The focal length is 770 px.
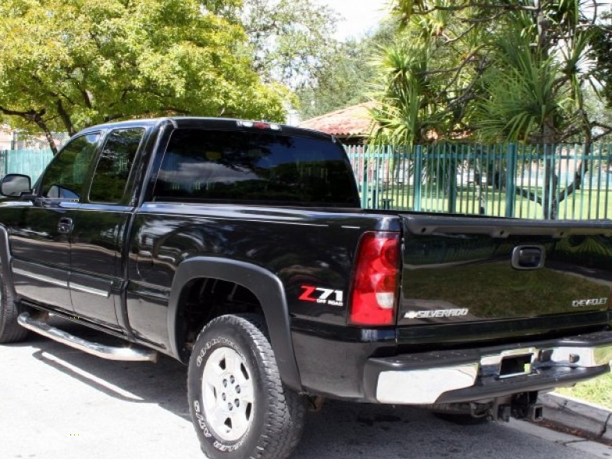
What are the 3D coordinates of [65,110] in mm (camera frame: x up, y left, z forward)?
(2304, 4659, 15023)

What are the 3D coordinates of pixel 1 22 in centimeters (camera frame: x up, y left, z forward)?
(362, 533, 1357)

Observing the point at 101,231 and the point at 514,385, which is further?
the point at 101,231

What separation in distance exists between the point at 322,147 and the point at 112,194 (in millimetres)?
1582

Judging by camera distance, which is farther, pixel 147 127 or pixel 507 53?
pixel 507 53

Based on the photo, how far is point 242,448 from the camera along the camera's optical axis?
4.02 metres

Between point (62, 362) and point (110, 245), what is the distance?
5.99 ft

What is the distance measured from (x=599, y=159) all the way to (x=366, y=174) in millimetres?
4510

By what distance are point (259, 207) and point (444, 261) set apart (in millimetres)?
1353

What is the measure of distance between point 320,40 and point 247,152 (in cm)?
3294

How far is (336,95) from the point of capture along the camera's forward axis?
4886cm

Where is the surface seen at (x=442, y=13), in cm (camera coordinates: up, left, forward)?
(354, -223, 1265)

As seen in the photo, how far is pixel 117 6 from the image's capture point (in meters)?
13.9

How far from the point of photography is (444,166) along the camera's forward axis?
12037 millimetres

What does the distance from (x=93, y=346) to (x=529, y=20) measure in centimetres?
907

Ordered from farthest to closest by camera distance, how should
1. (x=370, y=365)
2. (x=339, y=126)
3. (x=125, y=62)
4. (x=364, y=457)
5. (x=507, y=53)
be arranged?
(x=339, y=126)
(x=125, y=62)
(x=507, y=53)
(x=364, y=457)
(x=370, y=365)

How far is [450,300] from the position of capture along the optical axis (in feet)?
12.1

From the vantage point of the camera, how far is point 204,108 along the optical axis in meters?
14.2

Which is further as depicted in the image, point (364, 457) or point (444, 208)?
point (444, 208)

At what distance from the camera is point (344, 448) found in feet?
15.0

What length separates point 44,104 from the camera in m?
14.5

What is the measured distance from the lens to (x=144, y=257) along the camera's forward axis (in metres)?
4.76

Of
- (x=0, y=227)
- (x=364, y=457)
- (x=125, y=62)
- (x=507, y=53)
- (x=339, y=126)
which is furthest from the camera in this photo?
(x=339, y=126)
